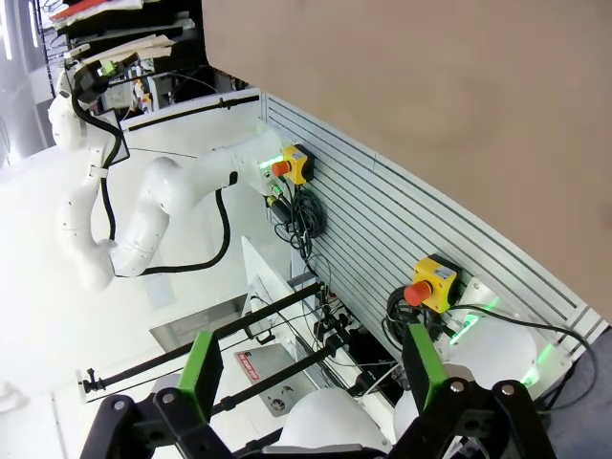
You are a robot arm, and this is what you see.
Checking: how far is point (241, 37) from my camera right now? The depth is 69.2 centimetres.
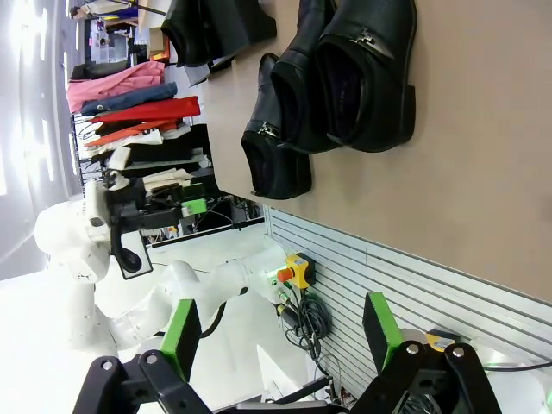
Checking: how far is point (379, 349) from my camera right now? The depth is 10.9 centimetres.
